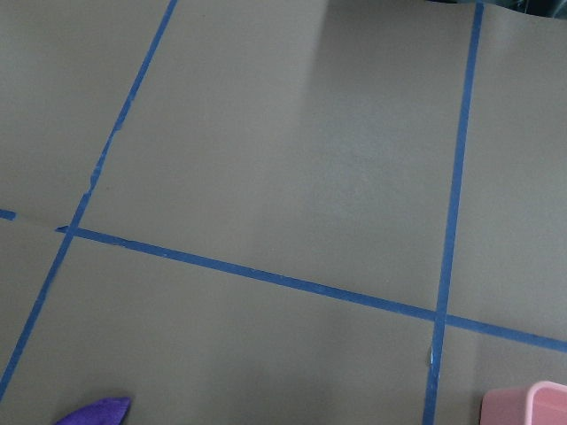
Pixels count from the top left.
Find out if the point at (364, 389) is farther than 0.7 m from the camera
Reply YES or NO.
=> NO
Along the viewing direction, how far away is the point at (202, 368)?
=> approximately 0.40 m
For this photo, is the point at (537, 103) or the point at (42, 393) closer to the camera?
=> the point at (42, 393)
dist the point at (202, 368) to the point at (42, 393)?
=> approximately 0.16 m
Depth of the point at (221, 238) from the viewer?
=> approximately 0.44 m
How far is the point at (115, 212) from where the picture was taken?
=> approximately 0.46 m
